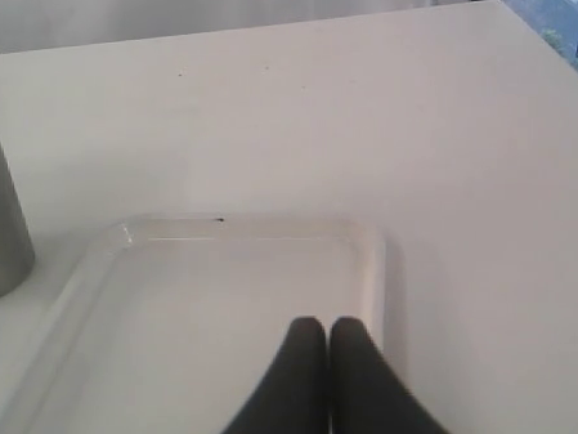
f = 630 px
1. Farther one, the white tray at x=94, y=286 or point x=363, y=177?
Point x=363, y=177.
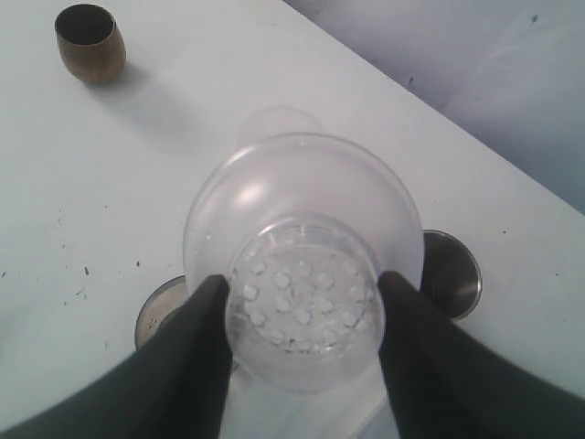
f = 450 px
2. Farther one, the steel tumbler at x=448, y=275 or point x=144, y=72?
Point x=144, y=72.
